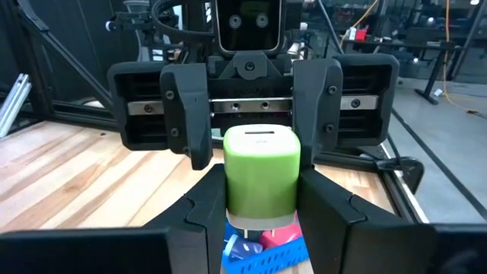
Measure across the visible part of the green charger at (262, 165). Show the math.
Physical size ≈ 4.4 cm
Edge pixels: (260, 124), (266, 229)
Size in pixels = √((266 − 260)² + (229 − 124)²) = 105 px
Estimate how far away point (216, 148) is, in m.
0.49
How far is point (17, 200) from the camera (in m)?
0.34
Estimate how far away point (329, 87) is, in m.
0.14
